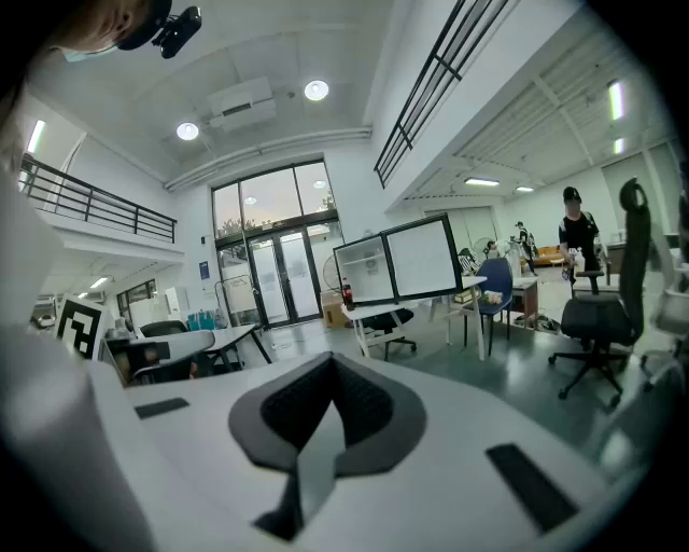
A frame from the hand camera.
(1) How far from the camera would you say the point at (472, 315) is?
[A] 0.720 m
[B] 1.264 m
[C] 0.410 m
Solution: B
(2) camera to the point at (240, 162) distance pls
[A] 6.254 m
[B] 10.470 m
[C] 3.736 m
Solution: C
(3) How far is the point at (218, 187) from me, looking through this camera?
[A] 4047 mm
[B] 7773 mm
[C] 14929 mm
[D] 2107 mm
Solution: A
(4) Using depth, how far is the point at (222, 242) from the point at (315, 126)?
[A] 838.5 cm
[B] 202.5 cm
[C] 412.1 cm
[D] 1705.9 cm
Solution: C
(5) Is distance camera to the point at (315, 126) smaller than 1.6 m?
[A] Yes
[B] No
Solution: B
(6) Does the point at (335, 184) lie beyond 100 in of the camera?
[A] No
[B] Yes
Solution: B
